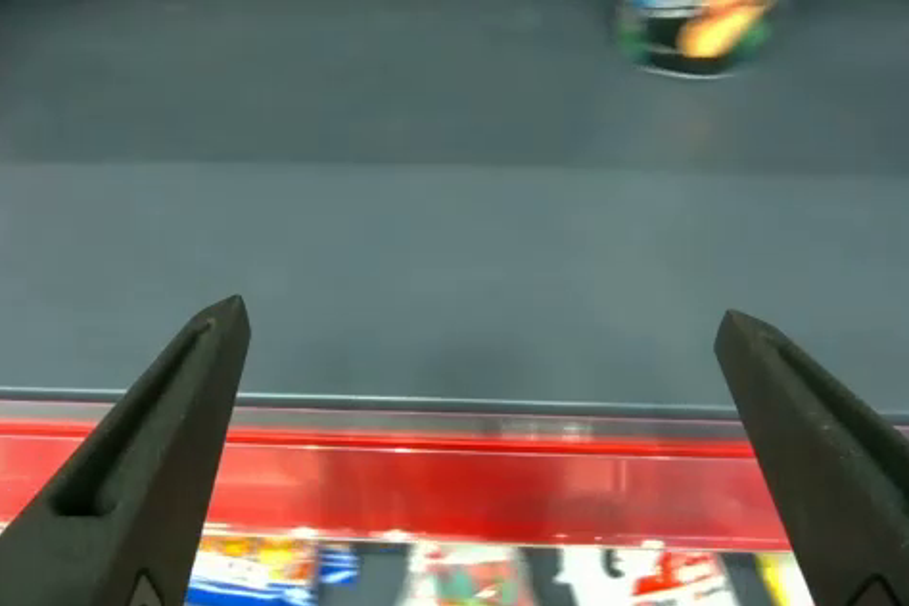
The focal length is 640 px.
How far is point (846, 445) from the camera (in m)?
0.093
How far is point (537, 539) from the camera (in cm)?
18.0
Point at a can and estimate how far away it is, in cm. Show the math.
Pixel: (681, 37)
Edges: (618, 39), (766, 39)
Size in pixels = 766 - 618 = 148 px
Physical size ≈ 6.0 cm
Distance = focal length * physical size / size in pixels = 640 * 6.0 / 148 = 25.9 cm
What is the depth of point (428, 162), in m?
0.232
